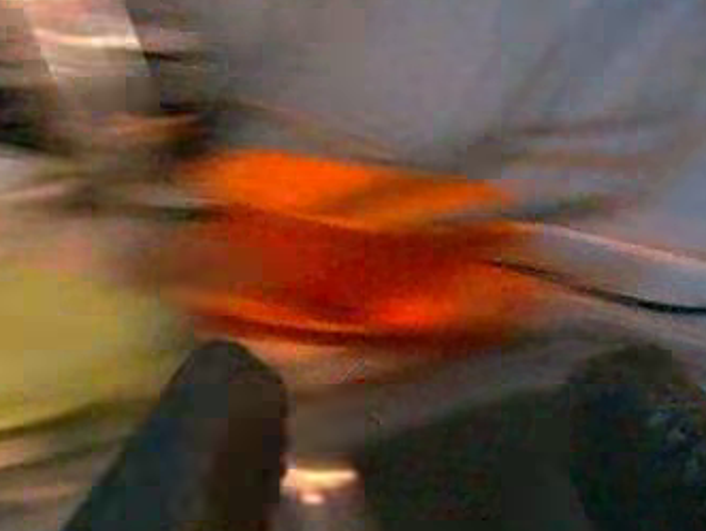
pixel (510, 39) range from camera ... 0.558 meters.
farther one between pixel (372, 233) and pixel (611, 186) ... Pixel (611, 186).
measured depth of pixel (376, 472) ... 0.316 meters.
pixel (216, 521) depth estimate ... 0.069 meters.
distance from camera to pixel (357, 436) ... 0.311 meters.
